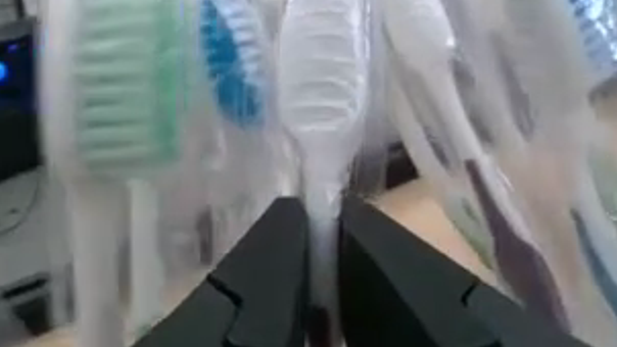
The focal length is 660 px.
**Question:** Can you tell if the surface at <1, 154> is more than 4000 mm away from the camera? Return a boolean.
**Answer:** false

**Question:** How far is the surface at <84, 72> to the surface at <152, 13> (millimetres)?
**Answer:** It comes to 14 mm.

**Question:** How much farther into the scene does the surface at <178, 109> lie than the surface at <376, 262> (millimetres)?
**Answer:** Around 23 mm deeper.

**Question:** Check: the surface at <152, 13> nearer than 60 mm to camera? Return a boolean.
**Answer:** false

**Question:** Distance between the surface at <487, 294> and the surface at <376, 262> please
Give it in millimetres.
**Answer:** Approximately 14 mm.

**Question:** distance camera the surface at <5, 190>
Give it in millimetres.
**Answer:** I'd estimate 2113 mm.

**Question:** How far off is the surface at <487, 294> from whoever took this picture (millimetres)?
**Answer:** Its depth is about 75 mm.

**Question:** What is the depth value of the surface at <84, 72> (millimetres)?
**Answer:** 99 mm or so.

